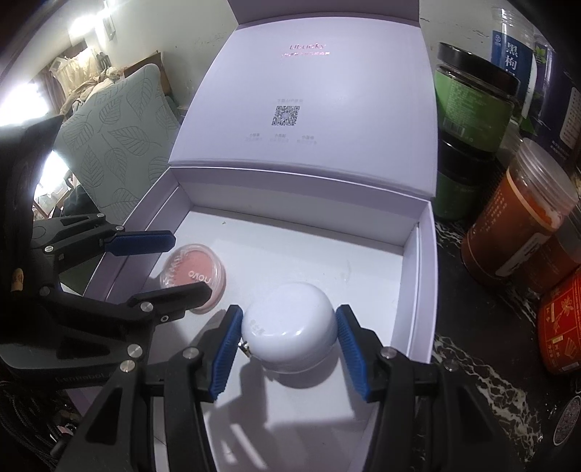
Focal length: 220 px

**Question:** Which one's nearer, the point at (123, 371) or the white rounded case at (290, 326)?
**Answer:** point at (123, 371)

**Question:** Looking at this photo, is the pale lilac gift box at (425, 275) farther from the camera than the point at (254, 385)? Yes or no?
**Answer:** no

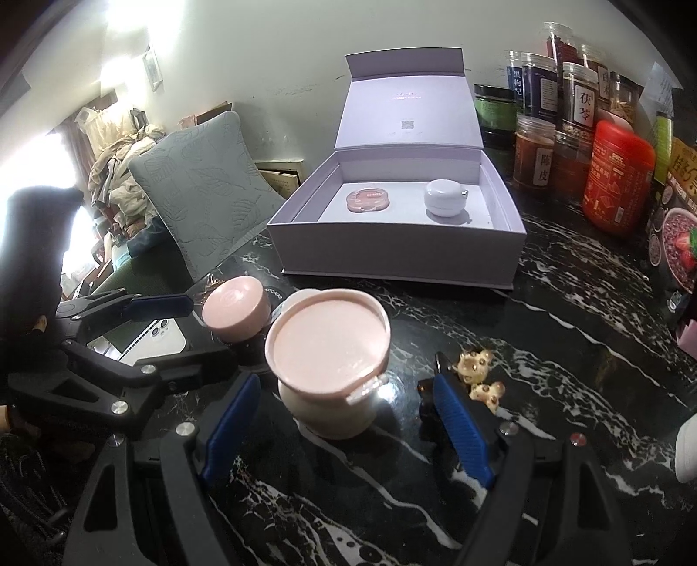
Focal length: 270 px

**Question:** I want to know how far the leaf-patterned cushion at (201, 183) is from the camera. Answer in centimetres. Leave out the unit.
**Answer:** 72.1

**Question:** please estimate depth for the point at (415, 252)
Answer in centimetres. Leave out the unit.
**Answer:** 21.3

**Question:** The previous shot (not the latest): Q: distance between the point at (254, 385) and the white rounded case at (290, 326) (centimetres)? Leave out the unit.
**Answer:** 7.0

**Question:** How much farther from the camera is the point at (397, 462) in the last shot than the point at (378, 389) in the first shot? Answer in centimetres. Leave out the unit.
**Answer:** 7.8

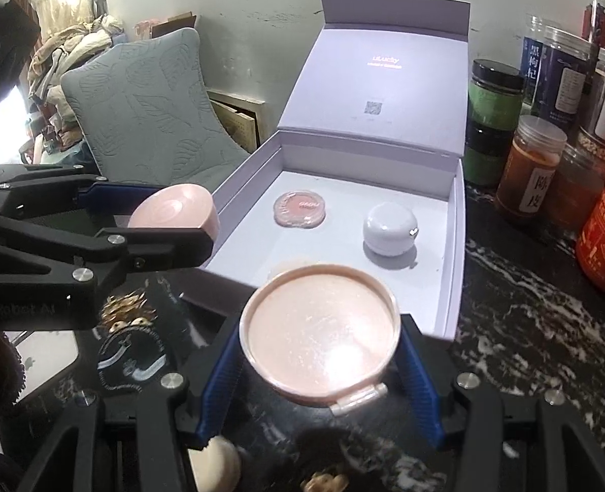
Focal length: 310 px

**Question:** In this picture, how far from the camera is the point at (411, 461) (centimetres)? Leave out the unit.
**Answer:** 16.4

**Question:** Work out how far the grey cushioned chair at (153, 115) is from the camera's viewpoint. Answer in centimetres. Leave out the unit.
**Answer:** 75.6

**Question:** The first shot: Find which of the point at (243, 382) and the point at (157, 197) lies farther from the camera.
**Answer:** point at (157, 197)

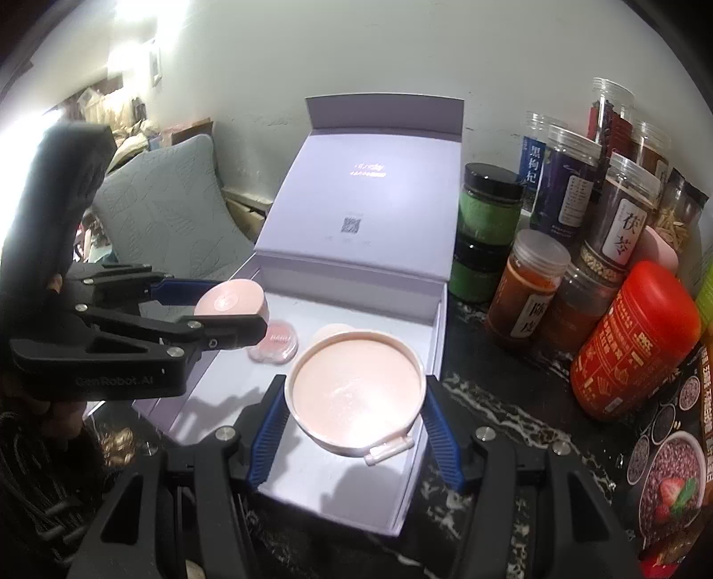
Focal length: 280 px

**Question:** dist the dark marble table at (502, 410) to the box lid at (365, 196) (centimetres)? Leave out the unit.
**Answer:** 27.4

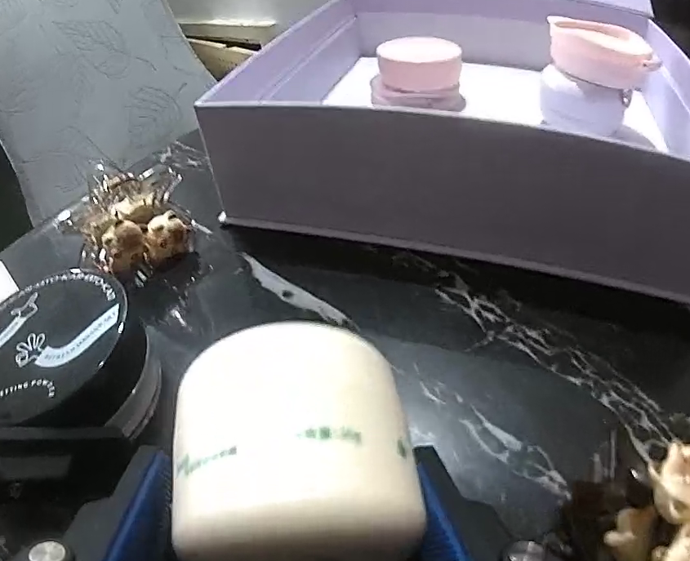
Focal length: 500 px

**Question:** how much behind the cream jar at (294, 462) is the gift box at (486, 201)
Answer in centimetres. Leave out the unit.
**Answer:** 9.3

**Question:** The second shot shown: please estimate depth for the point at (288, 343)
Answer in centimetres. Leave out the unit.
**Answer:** 12.5

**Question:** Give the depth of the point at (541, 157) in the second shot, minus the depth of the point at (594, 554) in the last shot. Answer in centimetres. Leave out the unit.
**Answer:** 17.7

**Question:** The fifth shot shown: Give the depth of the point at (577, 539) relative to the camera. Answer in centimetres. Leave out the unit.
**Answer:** 8.9

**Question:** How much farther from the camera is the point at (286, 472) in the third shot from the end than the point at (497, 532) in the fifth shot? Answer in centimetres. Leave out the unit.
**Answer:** 8.8

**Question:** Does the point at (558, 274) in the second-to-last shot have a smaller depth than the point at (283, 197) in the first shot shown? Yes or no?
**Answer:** no

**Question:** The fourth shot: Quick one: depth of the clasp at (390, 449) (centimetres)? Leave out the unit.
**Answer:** 9.0

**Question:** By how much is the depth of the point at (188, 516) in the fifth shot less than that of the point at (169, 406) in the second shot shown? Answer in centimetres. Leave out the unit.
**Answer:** 10.5

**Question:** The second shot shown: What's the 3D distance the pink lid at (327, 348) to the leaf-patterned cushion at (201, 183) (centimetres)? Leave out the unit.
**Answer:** 86.2

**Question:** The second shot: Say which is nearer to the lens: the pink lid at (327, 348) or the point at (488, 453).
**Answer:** point at (488, 453)

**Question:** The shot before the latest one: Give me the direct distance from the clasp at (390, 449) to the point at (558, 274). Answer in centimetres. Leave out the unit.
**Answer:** 22.2

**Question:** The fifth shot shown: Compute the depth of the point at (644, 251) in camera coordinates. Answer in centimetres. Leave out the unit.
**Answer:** 16.3

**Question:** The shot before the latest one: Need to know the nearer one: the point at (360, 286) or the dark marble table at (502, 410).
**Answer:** dark marble table at (502, 410)

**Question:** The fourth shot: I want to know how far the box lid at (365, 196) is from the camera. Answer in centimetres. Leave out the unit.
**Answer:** 30.1

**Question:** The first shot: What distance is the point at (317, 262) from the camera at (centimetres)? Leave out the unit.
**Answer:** 17.3

